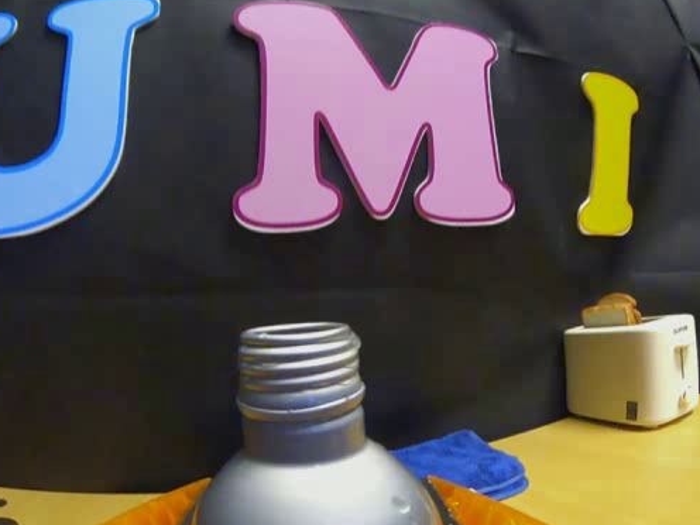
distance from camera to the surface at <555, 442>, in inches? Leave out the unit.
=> 17
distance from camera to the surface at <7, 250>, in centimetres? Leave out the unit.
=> 30
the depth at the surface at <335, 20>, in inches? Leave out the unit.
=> 15
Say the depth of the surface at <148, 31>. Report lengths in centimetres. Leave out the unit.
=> 33
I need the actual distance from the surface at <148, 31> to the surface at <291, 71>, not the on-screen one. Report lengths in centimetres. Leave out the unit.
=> 14
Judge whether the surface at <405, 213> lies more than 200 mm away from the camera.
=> yep
